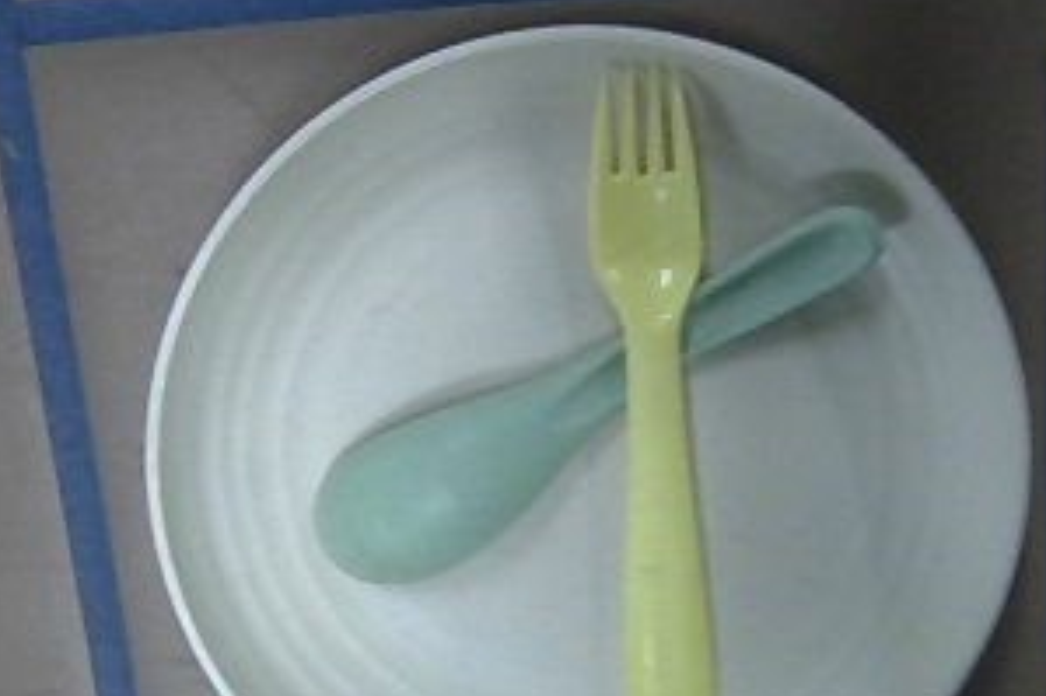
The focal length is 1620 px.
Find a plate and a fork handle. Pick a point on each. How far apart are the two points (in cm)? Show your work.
Plate: at (397, 260), depth: about 34.3 cm
Fork handle: at (666, 592), depth: about 34.0 cm
Difference across the image: about 9.1 cm
Depth difference = 34.3 - 34.0 = 0.3 cm
Total distance = sqrt(difference across the image^2 + depth difference^2) = sqrt(9.1^2 + 0.3^2) = 9.1 cm
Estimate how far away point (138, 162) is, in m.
0.33
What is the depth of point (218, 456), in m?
0.35
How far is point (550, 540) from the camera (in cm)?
35.7
